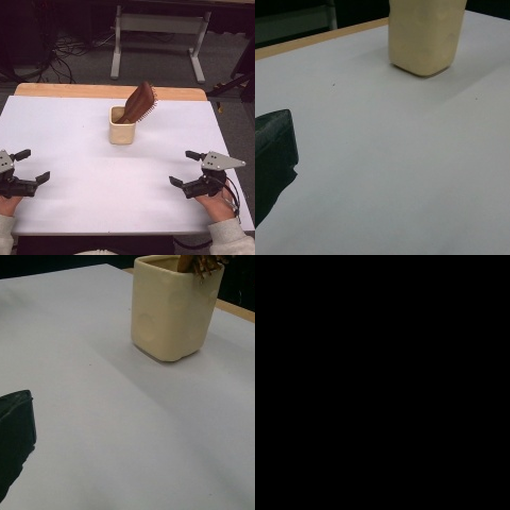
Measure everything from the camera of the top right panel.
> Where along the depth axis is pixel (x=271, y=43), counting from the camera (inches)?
62.1 inches
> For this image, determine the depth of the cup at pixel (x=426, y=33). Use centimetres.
28.4 centimetres
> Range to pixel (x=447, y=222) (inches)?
6.5 inches
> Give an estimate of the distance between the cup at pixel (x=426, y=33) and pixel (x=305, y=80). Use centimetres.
17.1 centimetres
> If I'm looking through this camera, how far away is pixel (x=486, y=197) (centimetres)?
18.0 centimetres
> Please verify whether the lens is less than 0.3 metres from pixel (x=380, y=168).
Yes
